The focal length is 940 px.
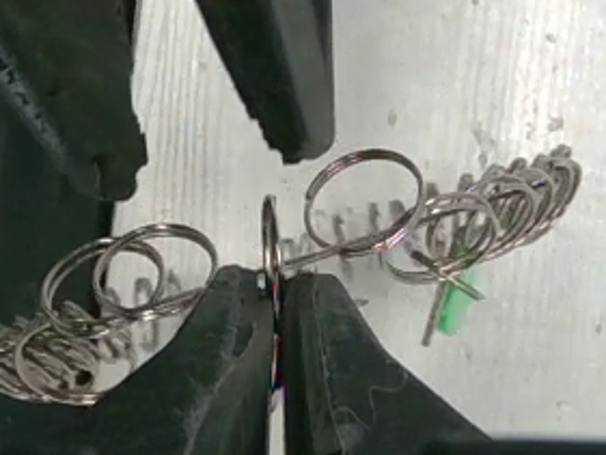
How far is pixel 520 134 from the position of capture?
12.90 inches

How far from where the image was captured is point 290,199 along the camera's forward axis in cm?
33.4

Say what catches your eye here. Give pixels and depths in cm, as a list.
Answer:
- green key (451, 302): 33.0 cm

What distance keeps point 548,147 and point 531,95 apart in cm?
1.9

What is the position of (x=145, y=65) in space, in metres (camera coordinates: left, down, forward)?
(0.057, -0.059, 0.336)

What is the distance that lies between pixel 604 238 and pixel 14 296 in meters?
0.210

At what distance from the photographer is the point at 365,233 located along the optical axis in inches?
13.04

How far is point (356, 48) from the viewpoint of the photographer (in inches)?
13.05

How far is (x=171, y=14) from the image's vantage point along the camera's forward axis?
0.335 metres

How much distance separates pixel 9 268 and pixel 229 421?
0.267m

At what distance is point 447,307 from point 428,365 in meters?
0.021

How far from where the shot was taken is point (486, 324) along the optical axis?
33.0 centimetres

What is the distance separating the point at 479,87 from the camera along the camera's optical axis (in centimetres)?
32.8

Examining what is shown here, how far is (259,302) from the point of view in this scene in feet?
0.451

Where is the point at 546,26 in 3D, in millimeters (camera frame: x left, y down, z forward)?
(-86, -71, 326)
